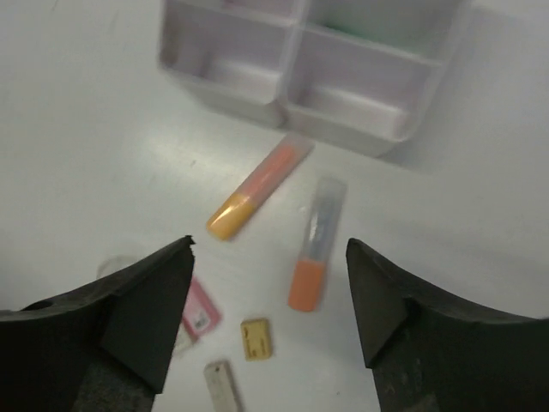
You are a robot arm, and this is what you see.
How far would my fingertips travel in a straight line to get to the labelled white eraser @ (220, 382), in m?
0.207 m.
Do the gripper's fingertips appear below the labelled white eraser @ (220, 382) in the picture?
No.
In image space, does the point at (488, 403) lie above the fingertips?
No.
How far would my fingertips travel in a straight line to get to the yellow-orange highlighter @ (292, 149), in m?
0.158 m.
